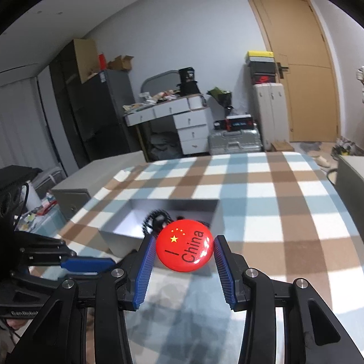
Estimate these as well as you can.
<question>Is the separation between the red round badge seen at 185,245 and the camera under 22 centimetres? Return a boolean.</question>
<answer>true</answer>
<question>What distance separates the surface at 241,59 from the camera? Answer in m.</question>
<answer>Roughly 1.581 metres.</answer>
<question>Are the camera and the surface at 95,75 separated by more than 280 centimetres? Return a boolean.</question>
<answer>false</answer>
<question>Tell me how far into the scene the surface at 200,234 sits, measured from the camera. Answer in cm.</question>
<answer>About 12.0 centimetres.</answer>
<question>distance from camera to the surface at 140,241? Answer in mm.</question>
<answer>Depth: 216 millimetres.</answer>
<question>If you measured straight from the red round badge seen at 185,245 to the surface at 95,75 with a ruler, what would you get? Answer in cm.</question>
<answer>Approximately 239.3 centimetres.</answer>
